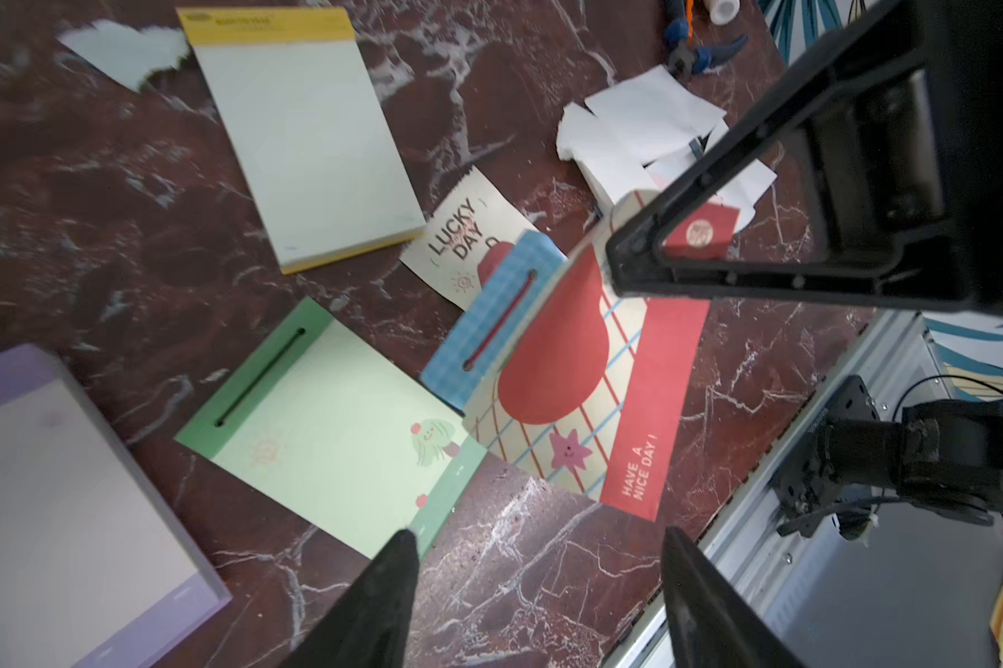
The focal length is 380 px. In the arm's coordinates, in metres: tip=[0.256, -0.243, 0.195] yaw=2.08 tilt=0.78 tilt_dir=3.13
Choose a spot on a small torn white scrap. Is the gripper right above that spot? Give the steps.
Small torn white scrap: at (127, 53)
Going straight down, the gripper lands at: (424, 460)
Gap right in the picture ≈ -0.174 m
Gap up in the picture ≈ 0.217 m
Picture right, in the arm's axes = (cos(yaw), sin(yaw)) = (cos(2.08), sin(2.08)) = (-0.487, 0.873)
Picture up, in the arm's axes = (-sin(yaw), cos(yaw)) = (-0.873, -0.487)
Move = gap right × picture right + gap up × picture up = -0.174 × (-0.487, 0.873) + 0.217 × (-0.873, -0.487) = (-0.105, -0.258) m
Goal = tip + move = (0.256, -0.243) + (-0.105, -0.258) = (0.151, -0.501) m
Length of the move = √((-0.105)² + (-0.258)²) = 0.279 m
Lined up (within 0.02 m)? 0.279 ≥ 0.02, so no
